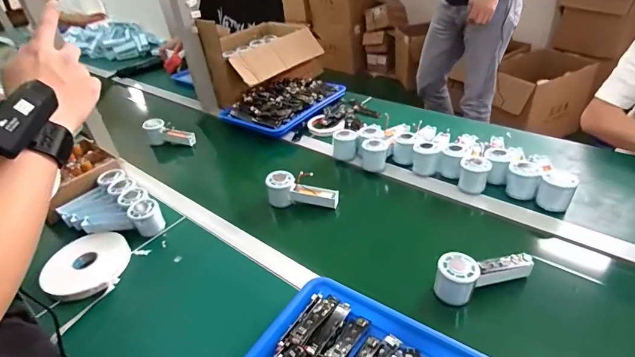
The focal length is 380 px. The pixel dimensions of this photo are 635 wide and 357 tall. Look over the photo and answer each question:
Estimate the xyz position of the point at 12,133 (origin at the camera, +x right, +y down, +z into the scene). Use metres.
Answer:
(-0.259, -0.038, 0.325)

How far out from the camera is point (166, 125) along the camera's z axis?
1.102 m

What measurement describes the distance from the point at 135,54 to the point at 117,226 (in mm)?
1574

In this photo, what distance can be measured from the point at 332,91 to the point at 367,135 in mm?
340

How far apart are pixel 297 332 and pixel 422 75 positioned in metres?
1.655

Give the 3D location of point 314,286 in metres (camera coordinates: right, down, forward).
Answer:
(-0.005, 0.169, 0.587)

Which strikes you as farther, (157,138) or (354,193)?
(157,138)

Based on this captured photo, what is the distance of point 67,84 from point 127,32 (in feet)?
6.104

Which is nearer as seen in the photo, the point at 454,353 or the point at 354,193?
the point at 454,353

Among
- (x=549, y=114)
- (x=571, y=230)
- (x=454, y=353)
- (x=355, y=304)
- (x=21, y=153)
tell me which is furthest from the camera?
(x=549, y=114)

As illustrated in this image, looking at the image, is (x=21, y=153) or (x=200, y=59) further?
(x=200, y=59)

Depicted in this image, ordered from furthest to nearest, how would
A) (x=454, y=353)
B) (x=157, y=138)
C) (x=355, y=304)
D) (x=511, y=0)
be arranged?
(x=511, y=0)
(x=157, y=138)
(x=355, y=304)
(x=454, y=353)

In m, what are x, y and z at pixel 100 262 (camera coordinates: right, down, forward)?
(-0.405, 0.157, 0.708)

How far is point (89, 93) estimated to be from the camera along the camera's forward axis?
436 mm

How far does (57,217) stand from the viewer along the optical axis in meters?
0.827

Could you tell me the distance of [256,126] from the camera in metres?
1.088

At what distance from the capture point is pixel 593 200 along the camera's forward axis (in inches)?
27.78

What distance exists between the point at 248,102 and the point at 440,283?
79.3 cm

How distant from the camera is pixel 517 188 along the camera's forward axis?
731 millimetres

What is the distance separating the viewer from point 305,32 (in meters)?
1.379

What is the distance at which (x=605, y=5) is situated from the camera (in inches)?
80.70

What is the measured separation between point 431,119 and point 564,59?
165.1cm

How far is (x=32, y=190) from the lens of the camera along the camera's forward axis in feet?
1.151
